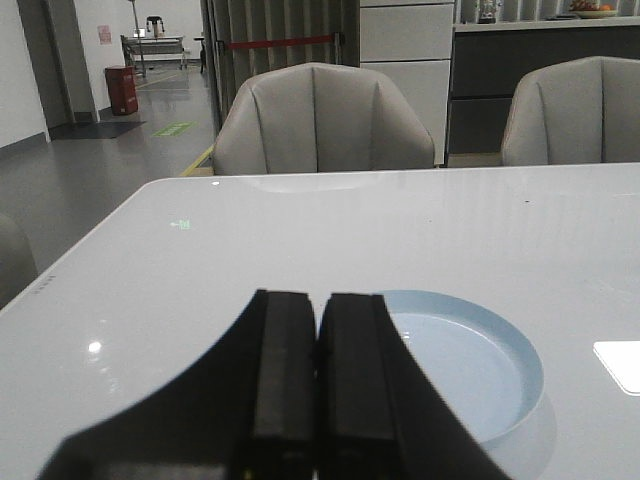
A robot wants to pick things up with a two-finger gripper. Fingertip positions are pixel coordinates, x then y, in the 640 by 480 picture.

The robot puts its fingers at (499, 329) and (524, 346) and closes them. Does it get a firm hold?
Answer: No

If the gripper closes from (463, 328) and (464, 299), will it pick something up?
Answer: Yes

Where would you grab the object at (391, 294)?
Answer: [[482, 340], [496, 310]]

